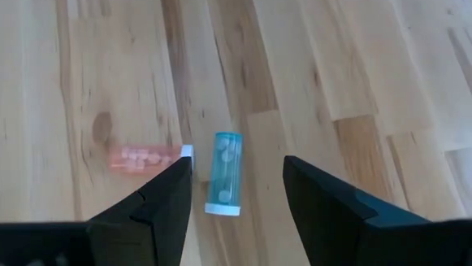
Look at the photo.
Where would you grab the pink bottle at (133, 159), its right or left side, to pull it out toward the nearest side edge of the image? Return JSON. -> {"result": "left"}
Suppose someone exchanges the positions of the pink bottle at (133, 159) and the pale teal bottle at (223, 202); where would the pink bottle at (133, 159) sit relative to the pale teal bottle at (223, 202) in the photo, left or right? Return JSON. -> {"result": "right"}
